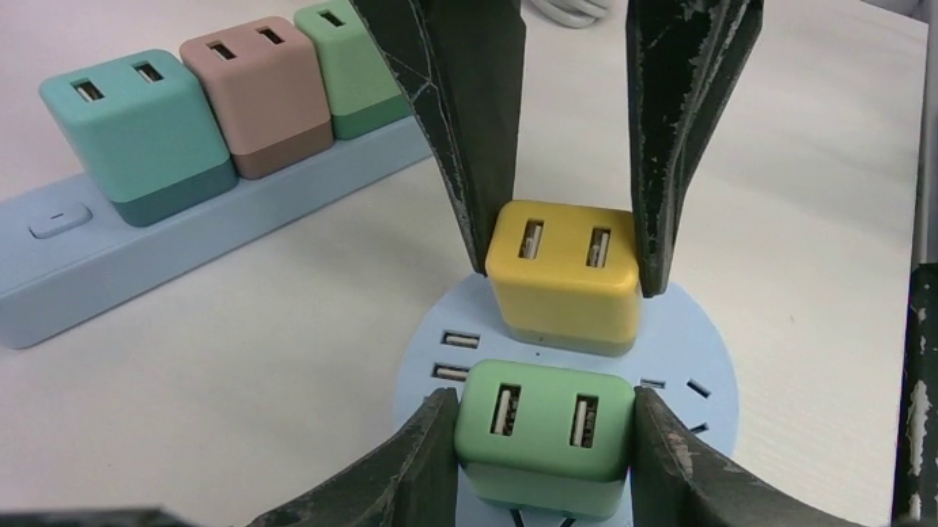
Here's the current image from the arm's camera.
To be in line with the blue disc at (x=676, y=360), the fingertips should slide 41 millimeters right.
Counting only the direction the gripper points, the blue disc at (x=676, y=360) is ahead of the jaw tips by 30 millimeters.
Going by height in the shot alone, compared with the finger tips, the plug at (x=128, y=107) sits higher.
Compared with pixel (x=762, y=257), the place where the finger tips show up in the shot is lower.
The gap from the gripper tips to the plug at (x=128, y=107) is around 157 millimeters.
